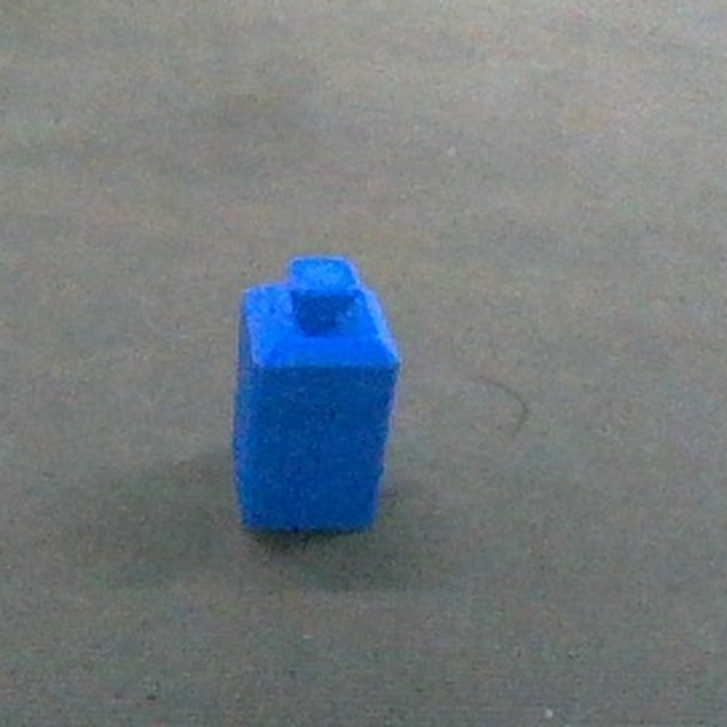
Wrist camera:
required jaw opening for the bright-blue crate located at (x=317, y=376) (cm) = 4.9
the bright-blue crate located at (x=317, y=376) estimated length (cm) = 9.2
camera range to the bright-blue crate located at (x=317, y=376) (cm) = 33.3
